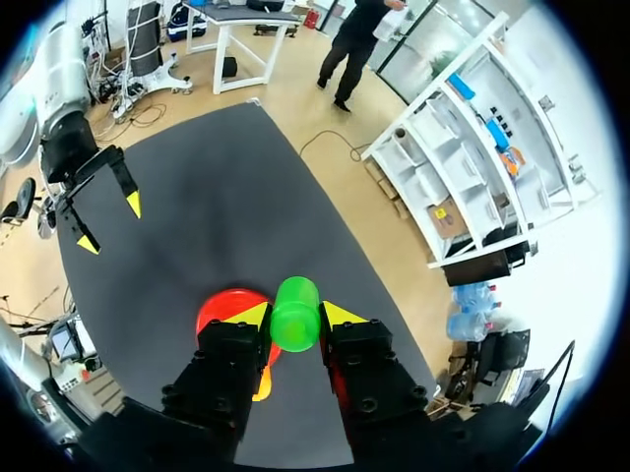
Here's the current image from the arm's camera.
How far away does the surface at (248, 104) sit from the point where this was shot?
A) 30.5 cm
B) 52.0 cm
B) 52.0 cm
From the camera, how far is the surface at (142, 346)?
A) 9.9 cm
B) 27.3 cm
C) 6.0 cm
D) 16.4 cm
B) 27.3 cm
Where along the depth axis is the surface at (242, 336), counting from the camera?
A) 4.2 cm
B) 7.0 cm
B) 7.0 cm
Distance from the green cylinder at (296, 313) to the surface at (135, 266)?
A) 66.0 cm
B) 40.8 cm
B) 40.8 cm
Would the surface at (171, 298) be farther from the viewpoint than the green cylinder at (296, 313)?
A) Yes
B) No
A) Yes
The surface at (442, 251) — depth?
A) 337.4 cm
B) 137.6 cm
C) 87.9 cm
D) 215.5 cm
B) 137.6 cm
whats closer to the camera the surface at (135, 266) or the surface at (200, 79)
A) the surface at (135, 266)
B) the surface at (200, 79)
A) the surface at (135, 266)
